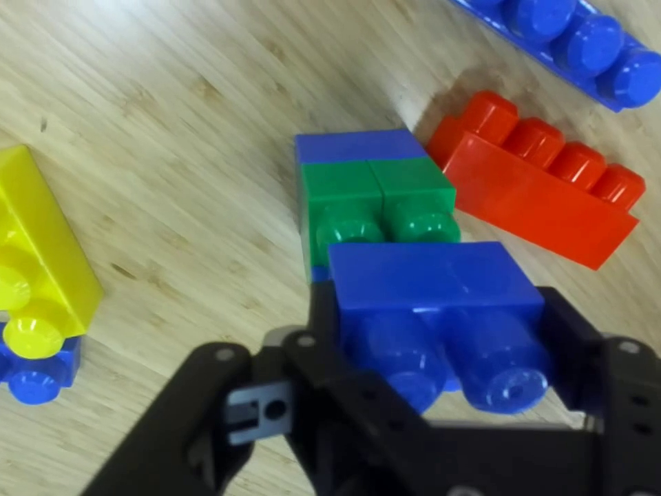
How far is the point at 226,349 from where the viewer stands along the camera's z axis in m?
0.115

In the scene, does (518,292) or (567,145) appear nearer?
(518,292)

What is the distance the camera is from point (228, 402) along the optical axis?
0.104 metres

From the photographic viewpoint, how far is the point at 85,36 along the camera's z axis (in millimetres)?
238

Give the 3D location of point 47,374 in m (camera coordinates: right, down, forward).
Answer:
(-0.164, 0.073, 0.299)

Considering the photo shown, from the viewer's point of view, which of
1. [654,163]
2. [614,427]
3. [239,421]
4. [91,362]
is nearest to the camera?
[614,427]

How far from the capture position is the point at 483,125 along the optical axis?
253 millimetres

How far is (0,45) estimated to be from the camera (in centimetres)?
23.6

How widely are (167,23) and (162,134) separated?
0.180 feet

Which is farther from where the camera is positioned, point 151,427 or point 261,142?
point 261,142

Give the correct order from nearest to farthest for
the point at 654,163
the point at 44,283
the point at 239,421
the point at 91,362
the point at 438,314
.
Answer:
the point at 239,421 < the point at 438,314 < the point at 44,283 < the point at 654,163 < the point at 91,362

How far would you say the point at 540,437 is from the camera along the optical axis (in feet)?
0.304

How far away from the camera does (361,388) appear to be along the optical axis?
0.096 metres

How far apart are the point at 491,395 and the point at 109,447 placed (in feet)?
1.142

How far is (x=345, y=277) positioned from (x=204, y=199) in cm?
15.6

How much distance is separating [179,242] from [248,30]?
0.414 feet

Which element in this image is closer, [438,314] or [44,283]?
[438,314]

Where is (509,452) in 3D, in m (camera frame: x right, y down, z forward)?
(0.032, 0.036, 0.088)

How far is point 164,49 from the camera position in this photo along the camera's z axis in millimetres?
244

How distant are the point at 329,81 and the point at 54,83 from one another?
0.435 feet

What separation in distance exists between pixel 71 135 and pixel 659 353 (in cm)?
44.6

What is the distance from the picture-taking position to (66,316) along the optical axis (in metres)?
0.268

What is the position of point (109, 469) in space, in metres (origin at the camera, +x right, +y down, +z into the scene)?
(-0.036, 0.036, 0.082)
